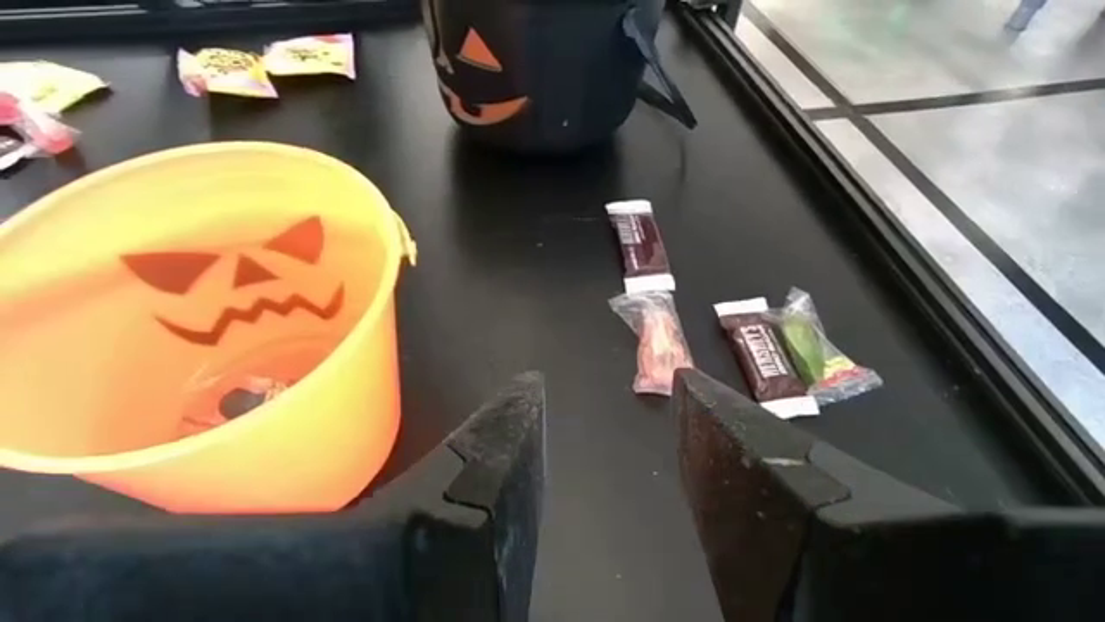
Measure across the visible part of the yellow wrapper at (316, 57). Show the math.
Actual size ~ 7.4 cm
Edges: (265, 57), (353, 57)
Size in pixels = 353 - 265 = 88 px
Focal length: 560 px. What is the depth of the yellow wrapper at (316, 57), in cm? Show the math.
Distance = focal length * actual size / size in pixels = 560 * 7.4 / 88 = 47.1 cm
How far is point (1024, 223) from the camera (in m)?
1.67
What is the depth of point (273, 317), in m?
0.30
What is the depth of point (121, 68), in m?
0.48
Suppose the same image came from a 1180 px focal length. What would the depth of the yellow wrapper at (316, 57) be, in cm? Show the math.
Distance = focal length * actual size / size in pixels = 1180 * 7.4 / 88 = 99.2 cm
